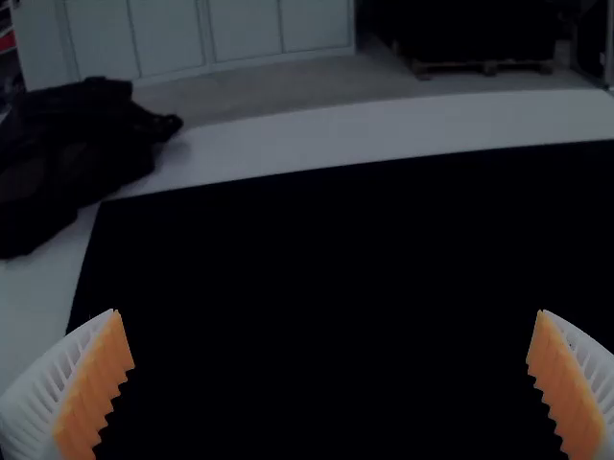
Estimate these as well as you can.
Give me the depth of the black bag at (82, 158). Round it. The camera is separated from the black bag at (82, 158) by 75 cm.
Which is closer: the spot at pixel (547, 64), the spot at pixel (217, 130)? Comparing the spot at pixel (547, 64) and the spot at pixel (217, 130), the smaller distance from the camera belongs to the spot at pixel (217, 130).
Is the spot at pixel (44, 24) nearer the camera than the spot at pixel (35, 293), or is it the reverse? Of the spot at pixel (44, 24) and the spot at pixel (35, 293), the shallower in depth is the spot at pixel (35, 293).
How far away from the viewer does the spot at pixel (370, 117) sit? Round it. Along the camera's viewing axis, the spot at pixel (370, 117) is 103 cm out.
